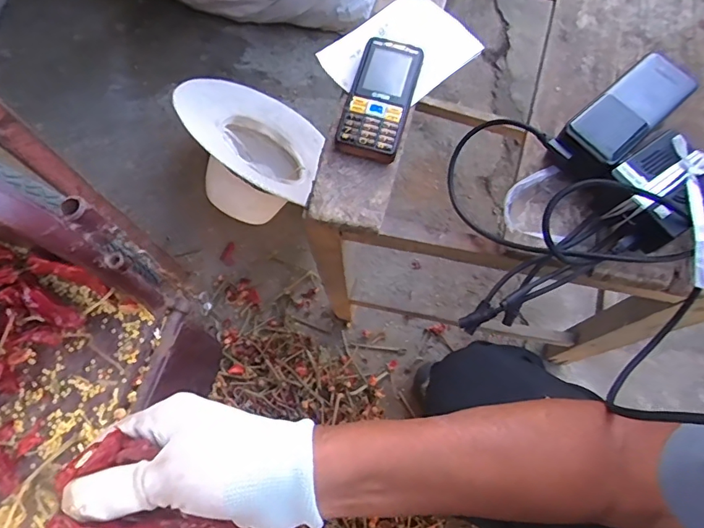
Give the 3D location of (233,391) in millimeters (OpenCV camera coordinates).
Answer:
(-185, 198, 749)

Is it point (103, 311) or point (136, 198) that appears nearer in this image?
point (103, 311)

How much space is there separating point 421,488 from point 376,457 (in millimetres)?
39

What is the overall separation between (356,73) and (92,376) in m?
0.372

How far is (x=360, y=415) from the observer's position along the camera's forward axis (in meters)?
0.741

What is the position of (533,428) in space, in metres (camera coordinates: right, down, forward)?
(0.115, 0.104, 0.303)

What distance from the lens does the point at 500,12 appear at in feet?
3.236

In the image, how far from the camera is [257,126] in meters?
0.871

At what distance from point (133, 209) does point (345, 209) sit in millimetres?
649

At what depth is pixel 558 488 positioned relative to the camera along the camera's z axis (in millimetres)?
299

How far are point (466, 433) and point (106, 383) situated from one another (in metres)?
0.313

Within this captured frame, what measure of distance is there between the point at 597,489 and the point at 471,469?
86 mm

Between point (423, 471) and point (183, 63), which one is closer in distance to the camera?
point (423, 471)

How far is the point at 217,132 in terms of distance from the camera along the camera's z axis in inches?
29.76

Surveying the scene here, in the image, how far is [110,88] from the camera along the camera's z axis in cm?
99.3

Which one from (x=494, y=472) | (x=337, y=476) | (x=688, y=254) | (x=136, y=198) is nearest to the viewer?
(x=337, y=476)

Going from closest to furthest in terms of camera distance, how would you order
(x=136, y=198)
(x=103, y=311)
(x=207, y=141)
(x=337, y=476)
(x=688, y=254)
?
1. (x=337, y=476)
2. (x=688, y=254)
3. (x=103, y=311)
4. (x=207, y=141)
5. (x=136, y=198)

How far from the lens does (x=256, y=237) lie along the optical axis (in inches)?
34.38

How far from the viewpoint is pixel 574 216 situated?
0.422 m

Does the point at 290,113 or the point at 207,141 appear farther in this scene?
the point at 290,113

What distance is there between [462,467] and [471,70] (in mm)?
881

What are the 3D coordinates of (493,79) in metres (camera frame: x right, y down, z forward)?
(0.287, -0.374, 0.963)

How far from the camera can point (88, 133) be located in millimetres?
949
